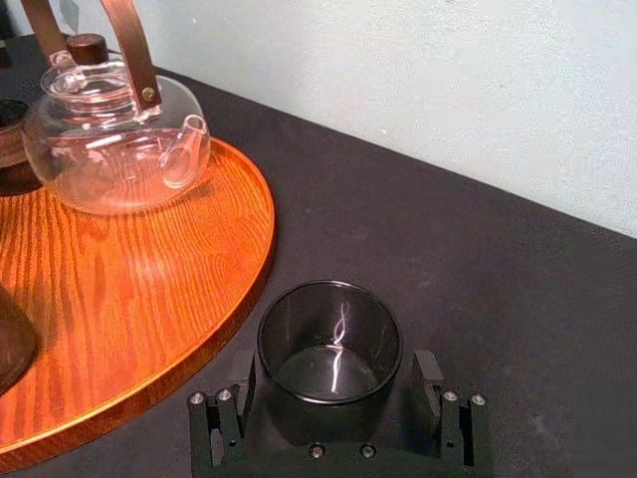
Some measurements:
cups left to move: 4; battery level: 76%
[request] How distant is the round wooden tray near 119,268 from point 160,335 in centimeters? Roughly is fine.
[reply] 7
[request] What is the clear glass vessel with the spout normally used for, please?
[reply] Brewing and pouring tea.
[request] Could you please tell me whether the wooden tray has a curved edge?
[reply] Yes, it does.
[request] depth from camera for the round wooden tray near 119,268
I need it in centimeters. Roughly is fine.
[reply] 28
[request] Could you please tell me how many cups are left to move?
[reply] There are 4 cups left to move.
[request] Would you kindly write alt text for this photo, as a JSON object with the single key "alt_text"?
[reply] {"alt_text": "A dark glass cup between black gripper jaws, beside a wooden tray holding a clear glass teapot."}
